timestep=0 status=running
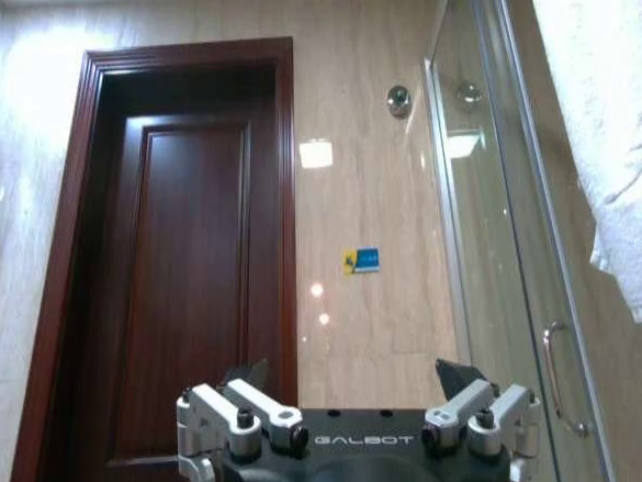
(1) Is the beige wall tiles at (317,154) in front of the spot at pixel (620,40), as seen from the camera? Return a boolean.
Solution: false
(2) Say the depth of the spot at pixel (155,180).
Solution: 133.6 cm
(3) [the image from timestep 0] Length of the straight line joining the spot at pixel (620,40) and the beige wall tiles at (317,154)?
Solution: 85.1 cm
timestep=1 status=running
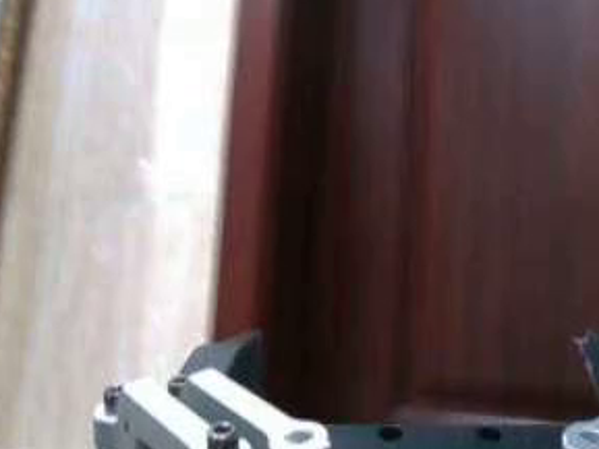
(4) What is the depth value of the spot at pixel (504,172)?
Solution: 71.8 cm
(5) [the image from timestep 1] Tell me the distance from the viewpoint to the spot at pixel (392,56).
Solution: 83.1 cm
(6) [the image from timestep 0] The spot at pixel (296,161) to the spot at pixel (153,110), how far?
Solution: 62.3 cm
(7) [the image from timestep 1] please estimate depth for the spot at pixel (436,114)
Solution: 78.2 cm
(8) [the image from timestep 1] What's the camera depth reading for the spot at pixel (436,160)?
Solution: 77.5 cm
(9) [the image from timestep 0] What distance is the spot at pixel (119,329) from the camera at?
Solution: 118.4 cm
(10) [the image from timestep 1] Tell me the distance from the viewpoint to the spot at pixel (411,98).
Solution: 80.6 cm
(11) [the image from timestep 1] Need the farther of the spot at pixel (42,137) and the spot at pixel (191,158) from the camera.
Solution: the spot at pixel (42,137)
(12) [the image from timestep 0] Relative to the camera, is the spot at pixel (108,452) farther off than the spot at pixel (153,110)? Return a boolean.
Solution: false
